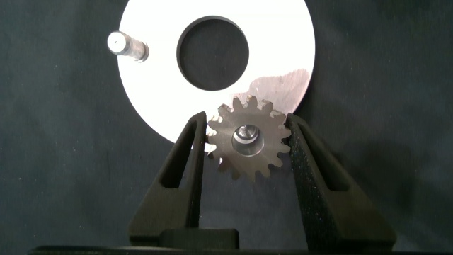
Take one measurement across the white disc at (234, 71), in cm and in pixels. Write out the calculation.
Real size ≈ 13.3 cm
Edge pixels: (119, 71), (311, 71)
Size in the image = 311 − 119 = 192 px
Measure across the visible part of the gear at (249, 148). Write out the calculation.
Real size ≈ 4.0 cm
Edge pixels: (249, 95), (249, 178)
Size in the image = 178 − 95 = 83 px
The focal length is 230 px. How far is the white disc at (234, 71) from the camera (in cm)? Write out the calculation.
Distance from the camera = focal length × real size ÷ size in the image = 230 × 13.3 ÷ 192 = 15.9 cm
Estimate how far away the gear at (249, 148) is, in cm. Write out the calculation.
Distance from the camera = focal length × real size ÷ size in the image = 230 × 4.0 ÷ 83 = 11.1 cm
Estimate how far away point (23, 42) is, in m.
0.175
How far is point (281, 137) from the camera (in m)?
0.108
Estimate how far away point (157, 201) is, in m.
0.071
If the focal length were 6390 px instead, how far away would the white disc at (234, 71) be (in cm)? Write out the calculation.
Distance from the camera = focal length × real size ÷ size in the image = 6390 × 13.3 ÷ 192 = 442.6 cm
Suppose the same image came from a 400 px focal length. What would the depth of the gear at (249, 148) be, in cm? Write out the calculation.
Distance from the camera = focal length × real size ÷ size in the image = 400 × 4.0 ÷ 83 = 19.3 cm
